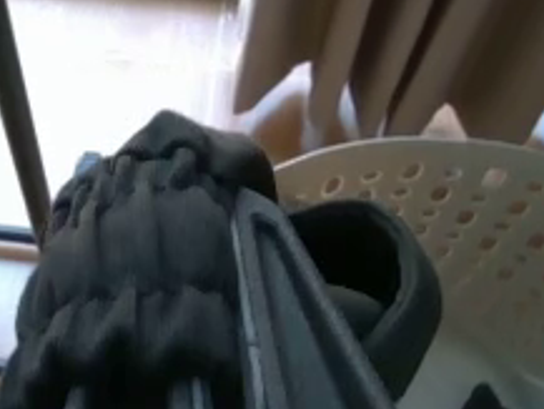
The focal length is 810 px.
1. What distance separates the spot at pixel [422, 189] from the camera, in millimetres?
805 mm
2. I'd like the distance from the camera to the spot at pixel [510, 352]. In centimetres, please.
99.9 cm
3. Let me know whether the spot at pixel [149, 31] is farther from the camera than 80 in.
no
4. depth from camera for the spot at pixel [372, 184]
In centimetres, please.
78.2 cm
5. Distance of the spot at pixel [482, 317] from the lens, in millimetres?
984 mm
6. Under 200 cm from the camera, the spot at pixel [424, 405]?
yes
